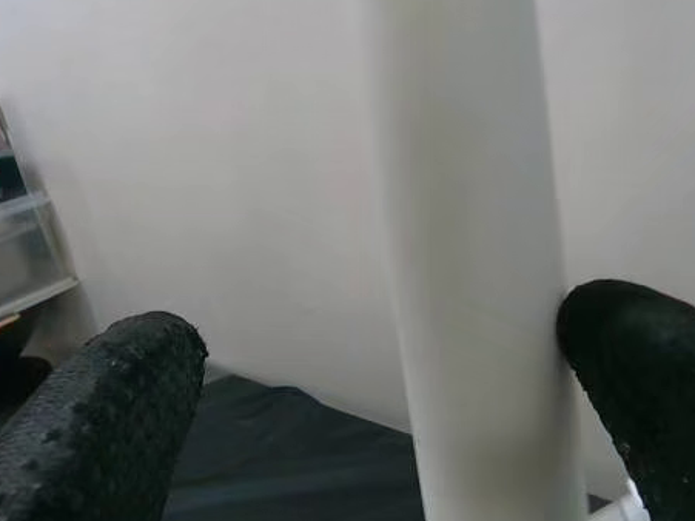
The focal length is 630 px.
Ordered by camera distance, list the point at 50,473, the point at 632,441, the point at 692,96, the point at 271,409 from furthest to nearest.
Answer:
the point at 271,409, the point at 692,96, the point at 632,441, the point at 50,473

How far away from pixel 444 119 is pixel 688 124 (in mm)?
366

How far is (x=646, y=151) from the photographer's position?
1.349 ft

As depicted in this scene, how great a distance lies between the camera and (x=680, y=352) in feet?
0.252

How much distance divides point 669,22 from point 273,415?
51.2 centimetres

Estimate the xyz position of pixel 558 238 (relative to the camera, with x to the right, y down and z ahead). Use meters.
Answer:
(0.035, -0.004, 0.105)

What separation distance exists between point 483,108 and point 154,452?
0.065 metres

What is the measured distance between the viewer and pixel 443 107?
9.2cm

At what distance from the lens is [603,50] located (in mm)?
407

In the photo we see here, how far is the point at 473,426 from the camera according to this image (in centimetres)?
9.8

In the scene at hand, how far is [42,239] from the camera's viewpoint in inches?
36.46

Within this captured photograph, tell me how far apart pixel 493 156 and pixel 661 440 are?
0.147 ft

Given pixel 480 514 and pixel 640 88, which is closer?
pixel 480 514

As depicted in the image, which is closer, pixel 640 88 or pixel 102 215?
pixel 640 88

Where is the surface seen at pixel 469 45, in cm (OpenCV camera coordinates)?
(1.7, -3.0, 9.0)

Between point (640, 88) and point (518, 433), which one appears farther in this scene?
point (640, 88)

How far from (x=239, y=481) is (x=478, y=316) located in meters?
0.531

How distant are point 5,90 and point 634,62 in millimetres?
835

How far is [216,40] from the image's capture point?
0.616m

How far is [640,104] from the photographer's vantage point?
405 millimetres

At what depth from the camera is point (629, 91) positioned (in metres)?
0.406

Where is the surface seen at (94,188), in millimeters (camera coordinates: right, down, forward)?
(-338, -96, 844)

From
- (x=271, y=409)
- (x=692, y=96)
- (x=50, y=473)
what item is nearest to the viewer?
(x=50, y=473)
